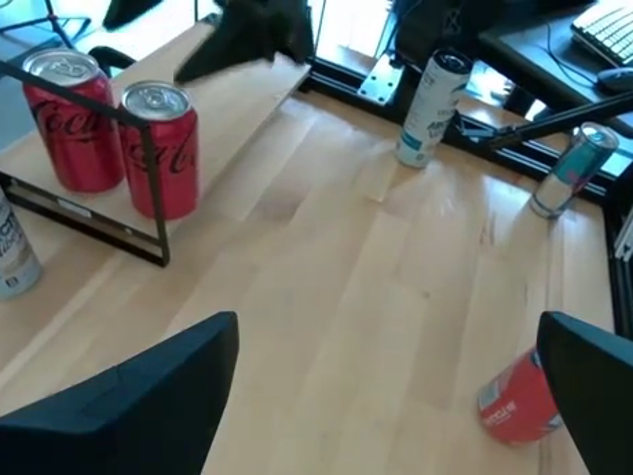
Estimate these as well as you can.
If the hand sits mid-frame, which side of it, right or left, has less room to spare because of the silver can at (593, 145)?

Right

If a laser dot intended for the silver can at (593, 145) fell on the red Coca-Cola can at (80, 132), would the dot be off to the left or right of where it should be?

Left

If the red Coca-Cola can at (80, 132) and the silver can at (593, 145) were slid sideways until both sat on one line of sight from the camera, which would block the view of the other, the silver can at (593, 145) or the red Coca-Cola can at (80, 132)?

The red Coca-Cola can

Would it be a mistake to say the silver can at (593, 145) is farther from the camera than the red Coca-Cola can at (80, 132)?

No

